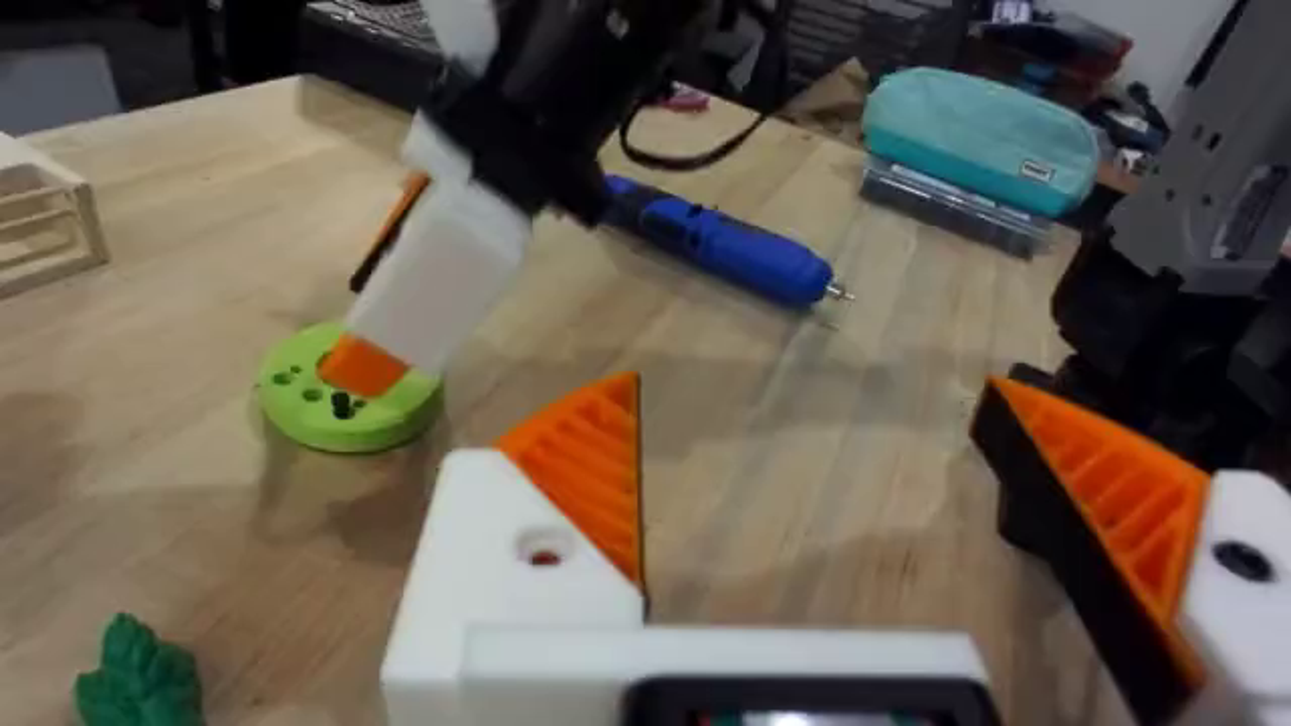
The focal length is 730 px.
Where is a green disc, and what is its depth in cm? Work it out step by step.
Pixel: (366, 426)
Endpoints: (268, 354), (412, 436)
Apparent size = sqrt((412 - 268)**2 + (436 - 354)**2) = 166 px
Actual size ~ 8.5 cm
Distance = focal length * actual size / apparent size = 730 * 8.5 / 166 = 37.4 cm
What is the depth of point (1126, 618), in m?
0.121
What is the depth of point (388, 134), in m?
0.655
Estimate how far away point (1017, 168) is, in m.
0.731
